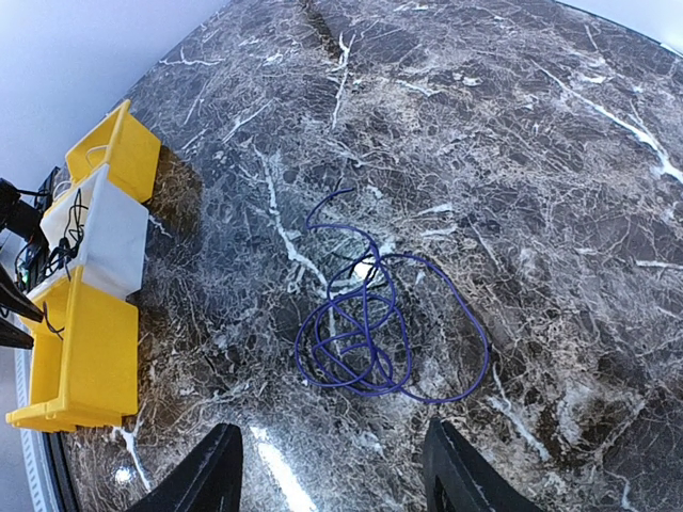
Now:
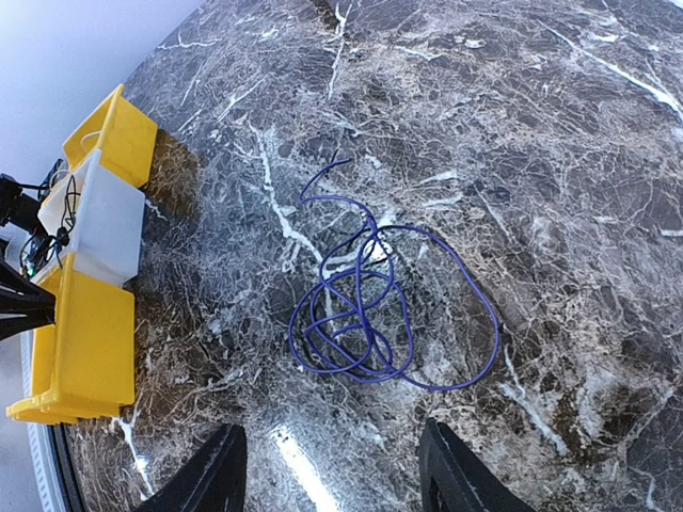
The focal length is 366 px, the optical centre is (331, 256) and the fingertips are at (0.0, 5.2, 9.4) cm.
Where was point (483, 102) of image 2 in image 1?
[478, 140]
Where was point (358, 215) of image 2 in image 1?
[360, 242]
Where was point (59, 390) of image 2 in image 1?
[67, 399]
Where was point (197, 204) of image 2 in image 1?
[203, 223]
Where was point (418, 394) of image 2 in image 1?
[415, 406]
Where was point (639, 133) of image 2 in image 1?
[620, 172]
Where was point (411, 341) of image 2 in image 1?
[408, 359]
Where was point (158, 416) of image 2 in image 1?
[162, 426]
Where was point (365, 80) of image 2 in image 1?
[368, 112]
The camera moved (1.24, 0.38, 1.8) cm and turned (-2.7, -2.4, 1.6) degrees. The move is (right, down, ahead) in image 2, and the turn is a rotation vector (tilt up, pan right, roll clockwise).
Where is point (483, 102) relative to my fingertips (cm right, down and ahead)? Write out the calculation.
Match in image 1: (478, 140)
Lens distortion: too large to triangulate
Estimated depth ≈ 21.3 cm
Right of the camera ≈ 10.1 cm
Down from the camera ≈ -10.2 cm
From the fingertips = (right, down, depth) - fingertips = (10.1, -10.2, 21.3) - (0.0, 5.2, 9.4) = (10.1, -15.4, 11.9) cm
Between the fingers? no
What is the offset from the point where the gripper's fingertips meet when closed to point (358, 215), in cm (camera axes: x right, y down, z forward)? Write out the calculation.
Match in image 1: (360, 242)
Lens distortion: small
With the camera's turn undone = (360, 242) rotated by (2.7, 2.4, -1.6) degrees = (375, 224)
Shift in x = 375 - 358 = 17 px
Pixels from centre = 375 - 331 = 44 px
Depth = (focal length × move right - pixels from centre × move ahead) / shift = (366 × 1.24 - 44 × 1.8) / 17 = (453.84 - 79.2) / 17 = 374.64 / 17 = 22.0 cm
Right of the camera = (x - centre x) × depth / focal length = (358 - 331) × 22.0 / 366 = 1.6 cm
Down from the camera = (y - centre y) × depth / focal length = (215 - 256) × 22.0 / 366 = -2.5 cm
From the fingertips = (right, down, depth) - fingertips = (1.6, -2.5, 22.0) - (0.0, 5.2, 9.4) = (1.6, -7.7, 12.6) cm
Between the fingers? no
